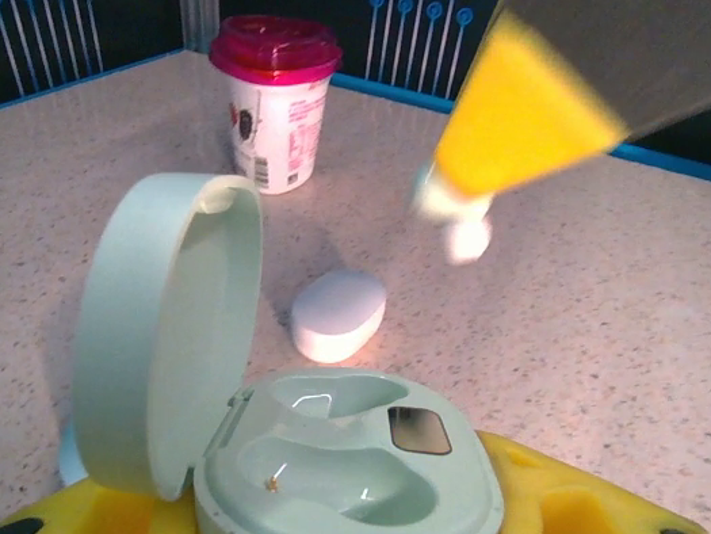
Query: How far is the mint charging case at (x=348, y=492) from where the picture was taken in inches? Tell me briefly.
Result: I'd say 2.5 in.
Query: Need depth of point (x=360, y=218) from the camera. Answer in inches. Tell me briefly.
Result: Close to 15.6 in.
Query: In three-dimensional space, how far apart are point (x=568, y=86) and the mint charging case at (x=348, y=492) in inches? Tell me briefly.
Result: About 3.4 in.
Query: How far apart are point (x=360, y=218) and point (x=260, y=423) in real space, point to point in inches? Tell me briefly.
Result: Straight line: 13.0 in.
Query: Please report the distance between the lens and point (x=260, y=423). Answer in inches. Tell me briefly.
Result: Around 2.9 in.
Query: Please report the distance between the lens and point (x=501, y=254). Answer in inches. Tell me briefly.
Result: 14.9 in.
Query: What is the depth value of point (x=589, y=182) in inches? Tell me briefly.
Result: Looks like 19.4 in.
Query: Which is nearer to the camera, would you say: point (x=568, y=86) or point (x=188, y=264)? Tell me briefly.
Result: I'd say point (x=188, y=264).
